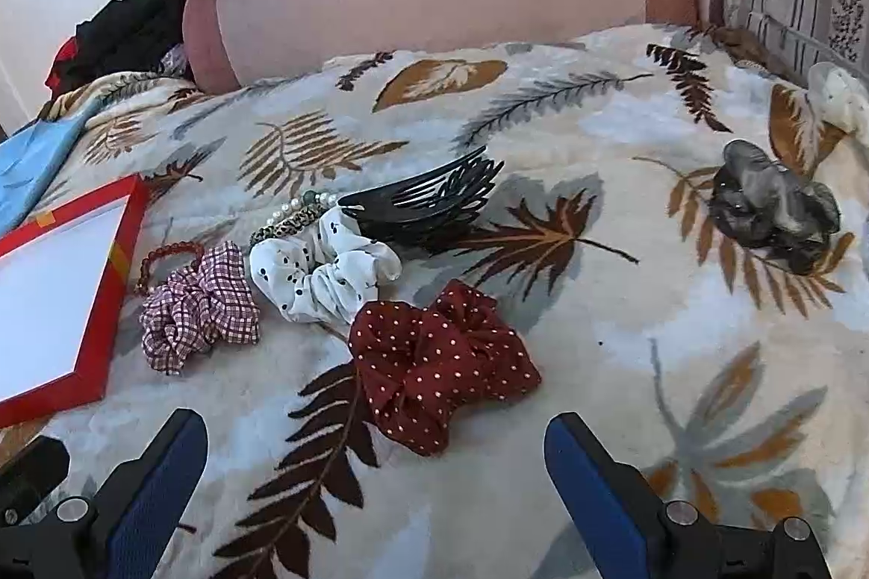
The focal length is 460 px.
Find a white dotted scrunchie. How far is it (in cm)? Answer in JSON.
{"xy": [322, 272], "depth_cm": 26.3}
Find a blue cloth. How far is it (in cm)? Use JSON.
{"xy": [11, 177], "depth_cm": 59.3}
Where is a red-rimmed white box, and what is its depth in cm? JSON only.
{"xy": [28, 326], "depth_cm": 32.4}
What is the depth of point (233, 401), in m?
0.24
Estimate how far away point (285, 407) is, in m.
0.23
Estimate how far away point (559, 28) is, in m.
0.52
